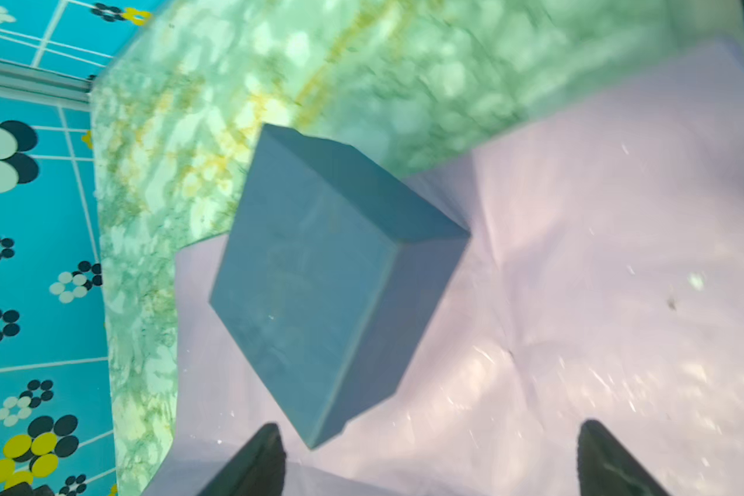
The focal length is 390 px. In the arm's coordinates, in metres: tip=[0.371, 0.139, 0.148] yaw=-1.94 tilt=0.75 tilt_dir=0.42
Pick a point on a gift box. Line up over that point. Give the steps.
Gift box: pixel (315, 279)
Going straight down, the gripper lands at: (569, 325)
Gap right in the image ≈ -0.114 m
Gap up in the image ≈ 0.024 m
Image right, in the arm's axes = (cos(yaw), sin(yaw)) = (cos(-1.94), sin(-1.94)) = (-0.361, -0.933)
Image up, in the arm's axes = (-sin(yaw), cos(yaw)) = (0.933, -0.361)
Move = gap right * image right + gap up * image up = -0.114 * (-0.361, -0.933) + 0.024 * (0.933, -0.361) = (0.064, 0.098) m
Goal = tip + move = (0.371, 0.139) + (0.064, 0.098) = (0.435, 0.237) m
Length of the move = sqrt(0.064^2 + 0.098^2) = 0.117 m
Lined up to begin with (within 0.02 m)? 0.117 >= 0.02, so no
